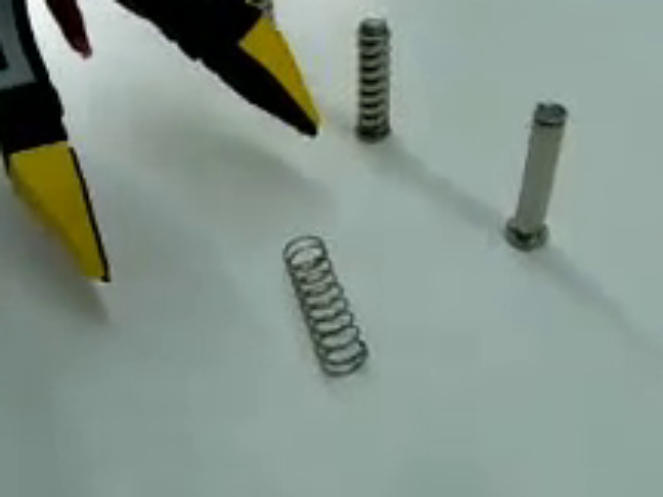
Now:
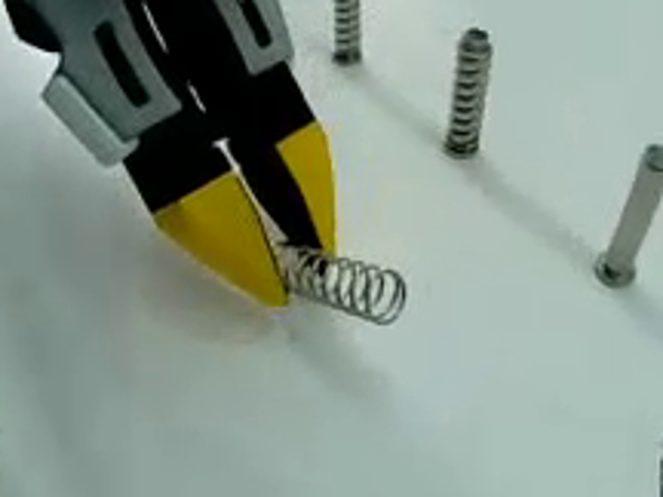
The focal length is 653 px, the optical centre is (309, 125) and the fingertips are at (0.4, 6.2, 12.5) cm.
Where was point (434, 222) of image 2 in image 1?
[350, 204]
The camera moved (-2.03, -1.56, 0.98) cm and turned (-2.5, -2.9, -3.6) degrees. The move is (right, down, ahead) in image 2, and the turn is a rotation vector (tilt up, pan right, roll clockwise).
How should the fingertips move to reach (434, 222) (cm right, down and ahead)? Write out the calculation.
Same point in image 1: (350, 204)
Lens distortion: small
Corrected for the turn = (350, 204) rotated by (2.5, 2.9, 3.6) degrees = (379, 179)
Disparity in x = 379 − 434 = -55 px
Pixels from centre = 379 − 309 = 70 px
Depth = (focal length × move right − pixels from centre × move ahead) / disparity = (653 × (-2.03) − 70 × 0.98) / (-55) = (-1325.59 − 68.6) / (-55) = -1394.19 / (-55) = 25.3 cm
Right of the camera ≈ 5.0 cm
Down from the camera ≈ 3.9 cm
From the fingertips = (right, down, depth) − fingertips = (5.0, 3.9, 25.3) − (0.4, 6.2, 12.5) = (4.6, -2.3, 12.8) cm
Would closing now pinch that exact spot? no
